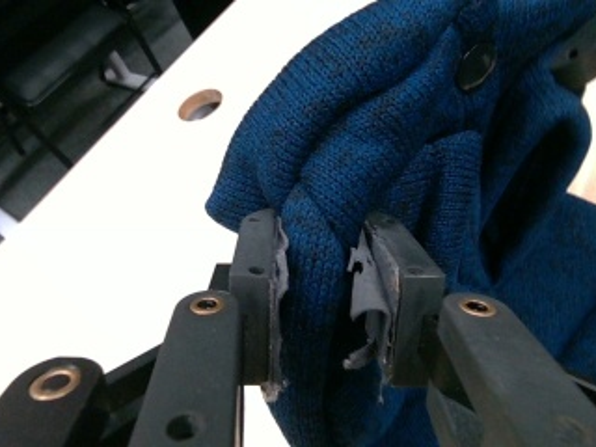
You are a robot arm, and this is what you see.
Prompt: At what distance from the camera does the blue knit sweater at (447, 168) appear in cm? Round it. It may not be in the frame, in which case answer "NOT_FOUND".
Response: ~11 cm.

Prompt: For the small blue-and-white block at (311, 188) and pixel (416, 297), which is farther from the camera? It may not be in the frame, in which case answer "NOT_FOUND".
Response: NOT_FOUND

